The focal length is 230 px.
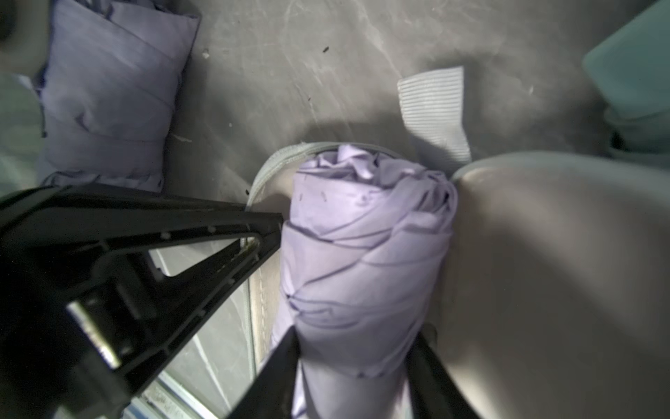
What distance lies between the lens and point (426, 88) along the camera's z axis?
99 mm

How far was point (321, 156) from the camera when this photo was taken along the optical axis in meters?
0.085

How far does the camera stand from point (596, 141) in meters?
0.086

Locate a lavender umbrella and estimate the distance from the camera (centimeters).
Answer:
[365,247], 7.3 centimeters

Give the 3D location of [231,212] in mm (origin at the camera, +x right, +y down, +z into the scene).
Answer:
(-52, 4, 106)

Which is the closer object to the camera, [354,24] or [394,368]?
[394,368]

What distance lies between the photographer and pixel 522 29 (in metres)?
0.088

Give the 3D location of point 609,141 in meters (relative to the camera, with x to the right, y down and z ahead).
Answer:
(0.095, -0.021, 0.085)

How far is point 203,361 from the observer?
177 millimetres

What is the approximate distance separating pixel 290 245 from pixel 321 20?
0.100 meters

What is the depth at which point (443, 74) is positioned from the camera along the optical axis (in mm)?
95

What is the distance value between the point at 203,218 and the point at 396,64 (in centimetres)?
10.3

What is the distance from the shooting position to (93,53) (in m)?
0.108

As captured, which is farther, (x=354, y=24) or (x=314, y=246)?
(x=354, y=24)

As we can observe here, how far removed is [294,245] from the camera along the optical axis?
8.3 cm

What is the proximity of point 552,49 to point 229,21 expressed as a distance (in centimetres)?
15.2

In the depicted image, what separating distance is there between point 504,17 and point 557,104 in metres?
0.037
